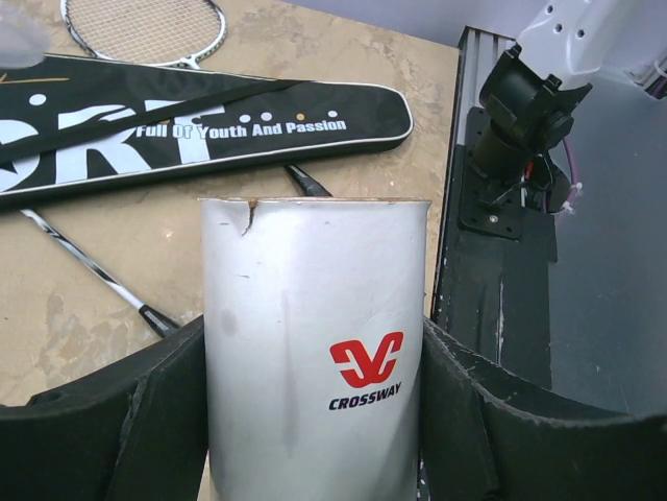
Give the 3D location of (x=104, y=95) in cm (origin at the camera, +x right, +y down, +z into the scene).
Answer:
(-25.9, -17.4, 44.3)

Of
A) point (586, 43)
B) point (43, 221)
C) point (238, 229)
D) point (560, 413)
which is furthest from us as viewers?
point (43, 221)

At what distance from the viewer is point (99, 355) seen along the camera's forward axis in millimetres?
335

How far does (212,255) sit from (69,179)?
371mm

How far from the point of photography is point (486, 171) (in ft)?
1.533

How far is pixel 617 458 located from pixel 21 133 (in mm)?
526

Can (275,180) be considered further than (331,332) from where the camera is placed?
Yes

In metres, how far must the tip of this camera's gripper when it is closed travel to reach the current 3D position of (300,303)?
0.062

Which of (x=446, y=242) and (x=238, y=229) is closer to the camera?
(x=238, y=229)

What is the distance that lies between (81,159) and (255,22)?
0.338m

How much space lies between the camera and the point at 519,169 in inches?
17.68

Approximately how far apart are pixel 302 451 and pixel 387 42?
2.097ft

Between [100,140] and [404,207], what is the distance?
1.382 feet

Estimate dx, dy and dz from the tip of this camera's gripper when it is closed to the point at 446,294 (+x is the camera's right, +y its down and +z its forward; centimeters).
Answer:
(11.4, 1.6, 25.5)

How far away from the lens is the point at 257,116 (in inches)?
18.17

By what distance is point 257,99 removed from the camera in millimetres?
474

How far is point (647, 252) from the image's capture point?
0.463 meters

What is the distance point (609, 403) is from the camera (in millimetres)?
367

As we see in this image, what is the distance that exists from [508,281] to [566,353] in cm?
8.6

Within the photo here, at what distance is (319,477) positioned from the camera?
0.093m

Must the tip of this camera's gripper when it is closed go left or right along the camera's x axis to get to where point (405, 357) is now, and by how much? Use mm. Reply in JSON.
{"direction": "right", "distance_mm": 25}

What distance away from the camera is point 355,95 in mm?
500

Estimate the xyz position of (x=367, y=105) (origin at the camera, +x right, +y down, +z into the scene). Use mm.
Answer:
(33, -179, 493)

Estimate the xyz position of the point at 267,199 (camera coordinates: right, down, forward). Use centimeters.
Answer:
(-1.5, -1.1, 8.6)

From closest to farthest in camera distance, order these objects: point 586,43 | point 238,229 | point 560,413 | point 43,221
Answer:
1. point 560,413
2. point 238,229
3. point 586,43
4. point 43,221

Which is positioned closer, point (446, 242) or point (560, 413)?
point (560, 413)

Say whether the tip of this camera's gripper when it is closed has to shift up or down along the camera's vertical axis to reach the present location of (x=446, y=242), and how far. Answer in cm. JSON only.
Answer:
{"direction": "up", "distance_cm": 3.6}
